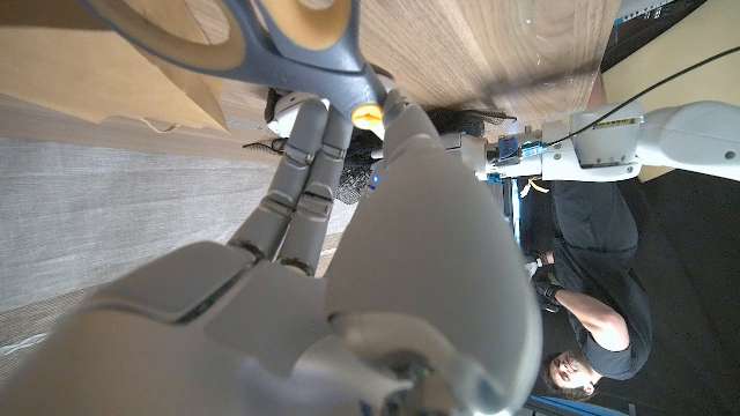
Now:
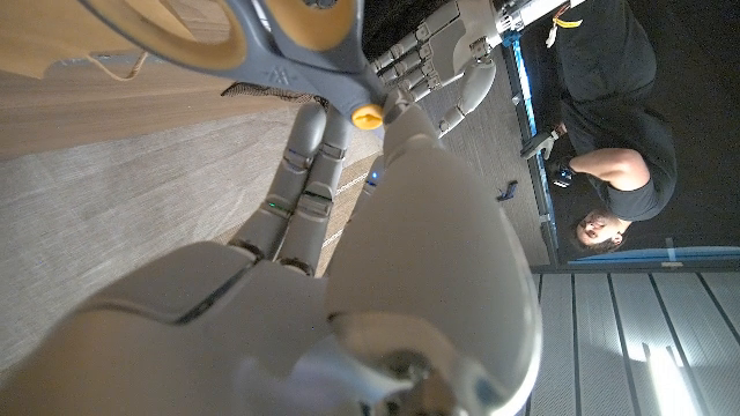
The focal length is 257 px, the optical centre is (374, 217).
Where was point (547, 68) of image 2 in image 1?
[541, 204]
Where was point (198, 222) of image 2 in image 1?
[175, 244]
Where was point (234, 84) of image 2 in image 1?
[256, 143]
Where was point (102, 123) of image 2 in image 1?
[130, 138]
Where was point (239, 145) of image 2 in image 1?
[244, 186]
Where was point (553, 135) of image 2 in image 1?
[538, 262]
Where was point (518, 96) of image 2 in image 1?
[509, 218]
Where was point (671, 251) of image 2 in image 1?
out of view
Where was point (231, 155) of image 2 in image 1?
[233, 193]
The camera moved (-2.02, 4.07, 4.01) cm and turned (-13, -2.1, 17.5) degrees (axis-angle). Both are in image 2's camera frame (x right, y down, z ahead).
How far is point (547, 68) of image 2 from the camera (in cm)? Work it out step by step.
In image 1: (541, 204)
Lens distortion: small, but non-square pixels can throw off triangulation
Depth by eye: about 160.1 cm
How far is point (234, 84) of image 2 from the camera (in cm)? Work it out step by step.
In image 1: (256, 143)
Lens distortion: small, but non-square pixels can throw off triangulation
Depth by eye: about 46.5 cm
